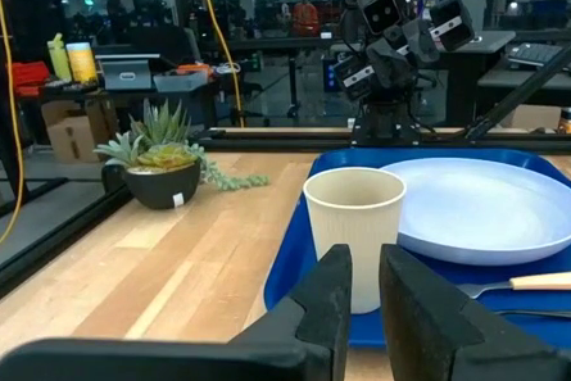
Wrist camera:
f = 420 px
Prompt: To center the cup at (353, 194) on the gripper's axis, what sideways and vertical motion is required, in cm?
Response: right: 1.4 cm, down: 7.2 cm

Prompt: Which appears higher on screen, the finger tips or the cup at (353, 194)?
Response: the cup at (353, 194)

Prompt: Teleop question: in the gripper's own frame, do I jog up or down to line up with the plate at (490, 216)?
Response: down

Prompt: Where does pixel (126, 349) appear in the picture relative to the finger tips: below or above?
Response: below

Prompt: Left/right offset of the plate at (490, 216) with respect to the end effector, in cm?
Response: right: 18.5 cm

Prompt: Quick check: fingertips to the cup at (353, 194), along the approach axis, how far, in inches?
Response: 9.6 in

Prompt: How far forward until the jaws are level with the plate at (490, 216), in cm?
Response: 35.5 cm

